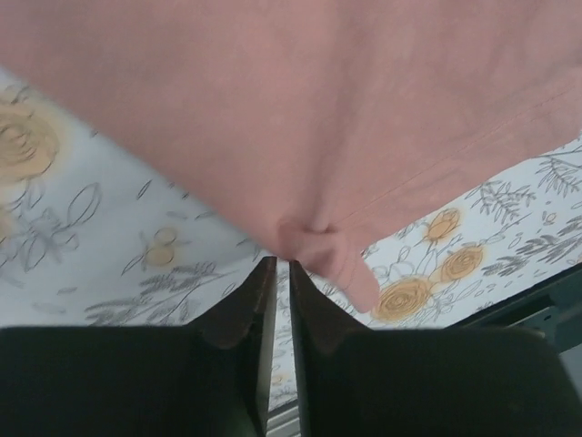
the pink cloth @ (326, 122) L/R - right
